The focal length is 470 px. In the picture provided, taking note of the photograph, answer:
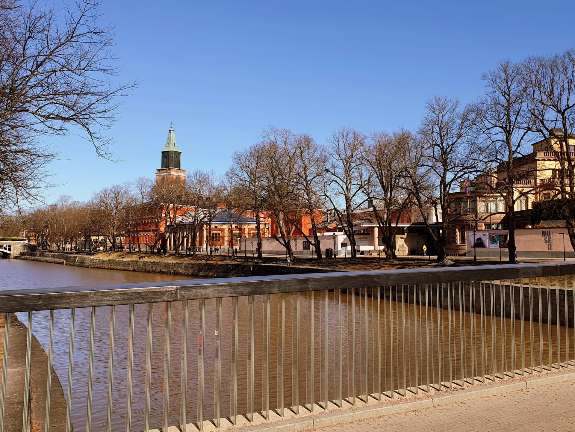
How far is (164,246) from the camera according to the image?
218ft

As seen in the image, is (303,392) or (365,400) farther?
(303,392)

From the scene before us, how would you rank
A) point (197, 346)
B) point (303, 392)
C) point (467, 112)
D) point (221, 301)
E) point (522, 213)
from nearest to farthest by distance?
point (221, 301) → point (303, 392) → point (197, 346) → point (467, 112) → point (522, 213)

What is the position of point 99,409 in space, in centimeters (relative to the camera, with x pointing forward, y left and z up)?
(848, 339, -350)

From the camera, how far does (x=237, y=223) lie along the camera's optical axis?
6147 cm

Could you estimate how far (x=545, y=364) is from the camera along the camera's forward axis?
6516 mm

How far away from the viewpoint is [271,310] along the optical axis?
4.62 meters

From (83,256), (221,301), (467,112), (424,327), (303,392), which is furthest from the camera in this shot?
(83,256)

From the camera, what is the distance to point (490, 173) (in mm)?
27984

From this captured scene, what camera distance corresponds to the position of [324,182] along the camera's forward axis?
41312mm

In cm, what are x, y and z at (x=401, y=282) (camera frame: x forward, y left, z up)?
(495, -120, -70)

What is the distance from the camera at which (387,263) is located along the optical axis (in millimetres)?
35594

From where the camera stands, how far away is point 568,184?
23484 mm

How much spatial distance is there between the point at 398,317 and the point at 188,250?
212 ft

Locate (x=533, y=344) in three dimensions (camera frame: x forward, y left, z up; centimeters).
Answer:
(617, -323, -169)

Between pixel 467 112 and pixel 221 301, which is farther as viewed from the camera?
pixel 467 112

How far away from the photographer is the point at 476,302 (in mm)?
5520

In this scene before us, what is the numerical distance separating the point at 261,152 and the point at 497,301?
36775mm

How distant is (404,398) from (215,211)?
2148 inches

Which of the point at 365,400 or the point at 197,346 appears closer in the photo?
the point at 365,400

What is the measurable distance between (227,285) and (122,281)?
42176 mm

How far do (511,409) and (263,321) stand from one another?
2712 millimetres

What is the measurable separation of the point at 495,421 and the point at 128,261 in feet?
197
